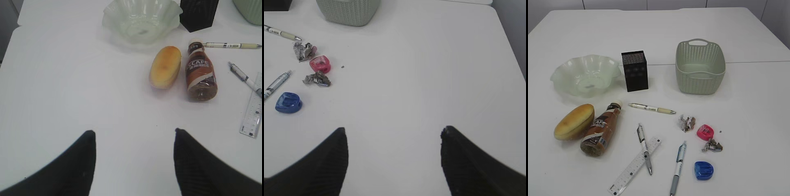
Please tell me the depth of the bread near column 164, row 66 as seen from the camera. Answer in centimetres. 40.5 cm
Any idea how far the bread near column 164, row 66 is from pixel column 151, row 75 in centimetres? 3.2 cm
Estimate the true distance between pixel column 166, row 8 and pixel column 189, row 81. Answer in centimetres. 29.4 cm
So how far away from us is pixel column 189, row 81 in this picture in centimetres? 40.3 cm
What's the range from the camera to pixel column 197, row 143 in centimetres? 10.0 cm
